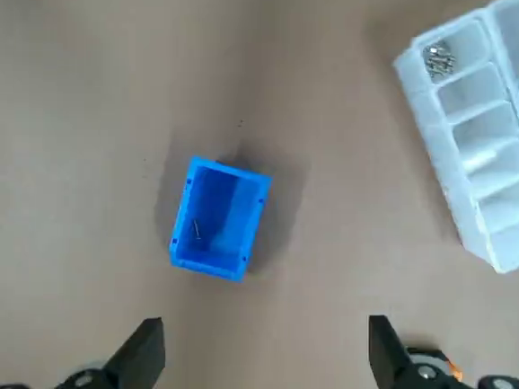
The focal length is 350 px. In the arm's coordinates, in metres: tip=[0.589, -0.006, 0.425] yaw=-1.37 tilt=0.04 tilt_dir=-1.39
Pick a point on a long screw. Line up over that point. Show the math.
Long screw: at (196, 228)
Spot straight below the gripper: (273, 200)
Error right in the image ≈ -0.126 m
Error up in the image ≈ -0.043 m
Image right, in the arm's axes = (cos(yaw), sin(yaw)) = (cos(-1.37), sin(-1.37)) = (0.199, -0.980)
Image up, in the arm's axes = (-sin(yaw), cos(yaw)) = (0.980, 0.199)
Move = error right * image right + error up * image up = -0.126 * (0.199, -0.980) + (-0.043) * (0.980, 0.199) = (-0.067, 0.115) m
Goal = tip + move = (0.589, -0.006) + (-0.067, 0.115) = (0.522, 0.109) m
Distance to move = sqrt((-0.067)^2 + 0.115^2) = 0.133 m
Lined up before moving (within 0.02 m)? 0.133 >= 0.02, so no
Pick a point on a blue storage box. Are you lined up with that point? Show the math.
Blue storage box: at (218, 220)
Spot straight below the gripper: (273, 200)
Error right in the image ≈ -0.091 m
Error up in the image ≈ -0.031 m
Image right, in the arm's axes = (cos(yaw), sin(yaw)) = (cos(-1.37), sin(-1.37)) = (0.199, -0.980)
Image up, in the arm's axes = (-sin(yaw), cos(yaw)) = (0.980, 0.199)
Move = error right * image right + error up * image up = -0.091 * (0.199, -0.980) + (-0.031) * (0.980, 0.199) = (-0.048, 0.083) m
Goal = tip + move = (0.589, -0.006) + (-0.048, 0.083) = (0.541, 0.077) m
Distance to move = sqrt((-0.048)^2 + 0.083^2) = 0.096 m
Lined up (within 0.02 m)? 0.096 >= 0.02, so no
